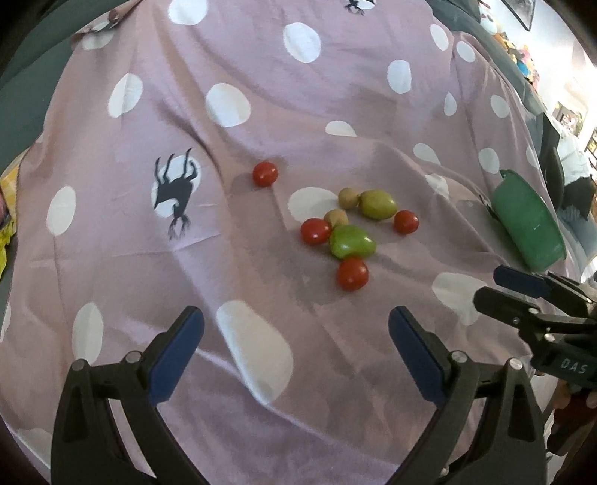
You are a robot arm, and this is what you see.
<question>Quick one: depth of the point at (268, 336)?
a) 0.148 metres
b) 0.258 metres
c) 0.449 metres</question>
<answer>a</answer>
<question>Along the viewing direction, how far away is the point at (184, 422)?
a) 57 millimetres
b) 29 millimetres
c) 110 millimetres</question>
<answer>c</answer>
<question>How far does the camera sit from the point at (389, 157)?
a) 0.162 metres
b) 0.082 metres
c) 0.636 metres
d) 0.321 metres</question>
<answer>d</answer>
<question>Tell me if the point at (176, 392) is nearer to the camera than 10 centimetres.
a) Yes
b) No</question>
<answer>b</answer>
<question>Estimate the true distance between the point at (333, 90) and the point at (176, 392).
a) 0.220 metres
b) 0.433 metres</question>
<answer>b</answer>
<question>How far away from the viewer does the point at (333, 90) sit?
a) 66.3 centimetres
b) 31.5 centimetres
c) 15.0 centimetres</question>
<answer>b</answer>
